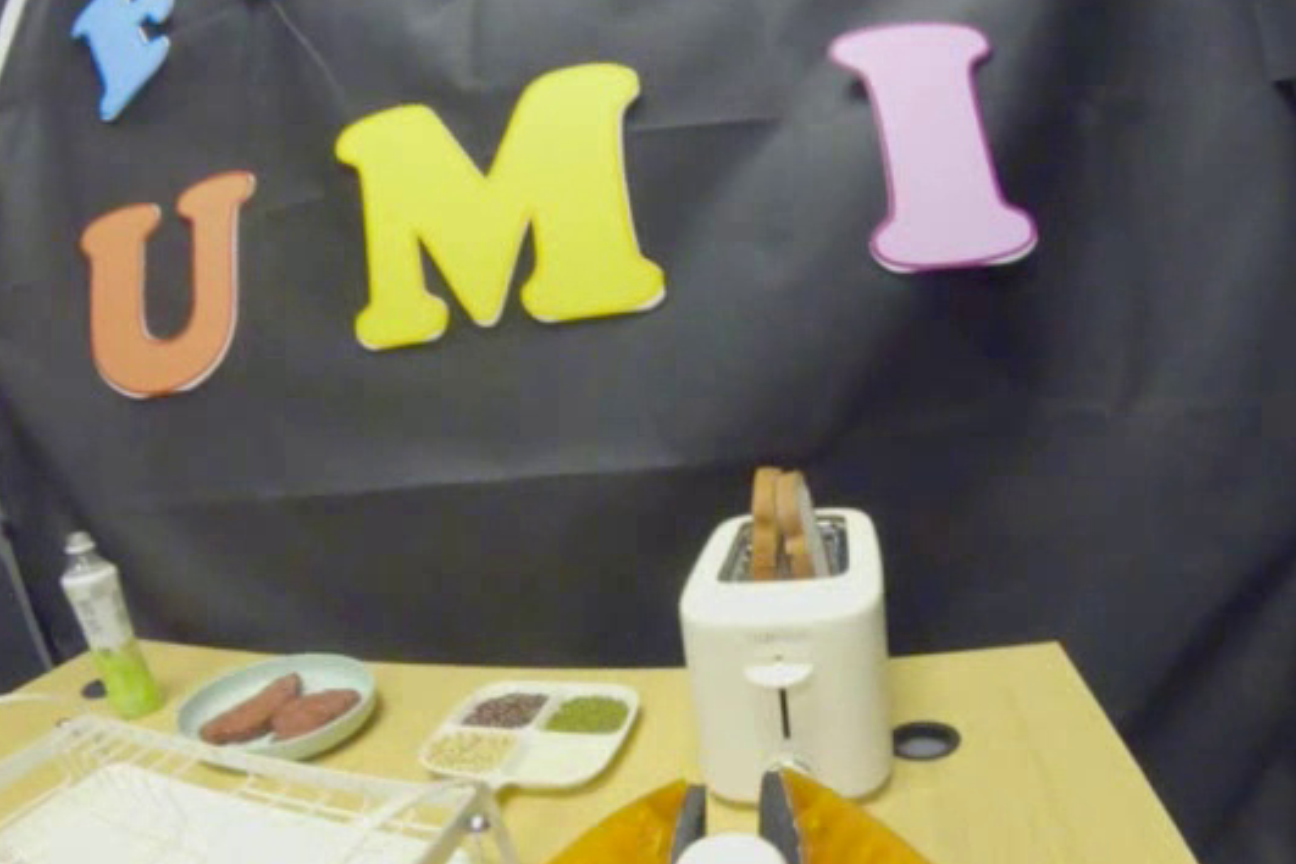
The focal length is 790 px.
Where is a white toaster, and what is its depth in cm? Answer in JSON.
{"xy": [784, 635], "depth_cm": 42.9}
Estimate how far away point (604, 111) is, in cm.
69.3
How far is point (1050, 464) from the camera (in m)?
0.724
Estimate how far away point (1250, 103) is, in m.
0.604
